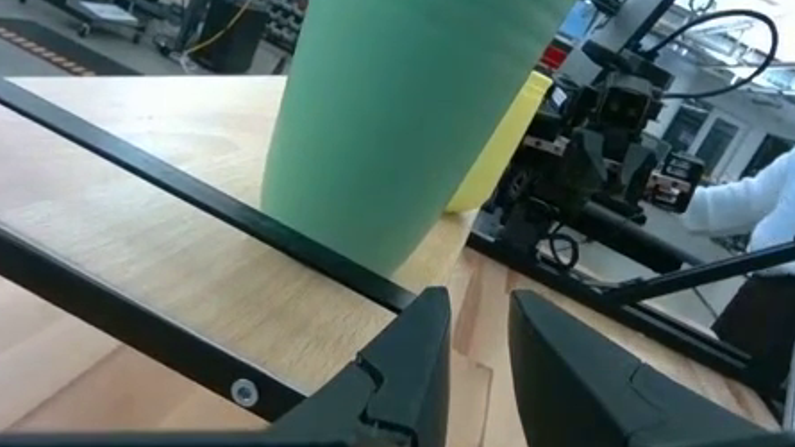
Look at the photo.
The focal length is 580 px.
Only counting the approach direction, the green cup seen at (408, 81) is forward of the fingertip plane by 8.4cm.
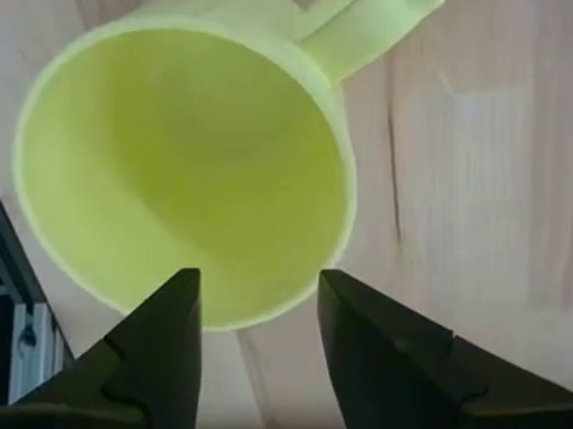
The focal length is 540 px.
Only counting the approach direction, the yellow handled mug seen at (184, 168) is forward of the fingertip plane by 10.4cm.
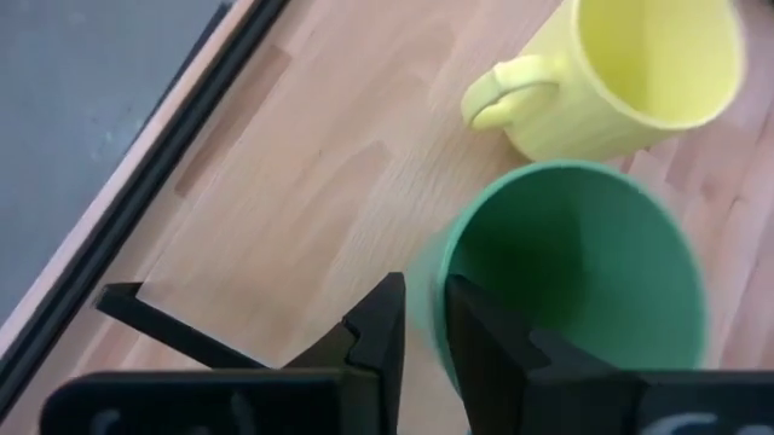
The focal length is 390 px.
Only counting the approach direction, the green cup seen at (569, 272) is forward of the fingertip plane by 4.7cm.
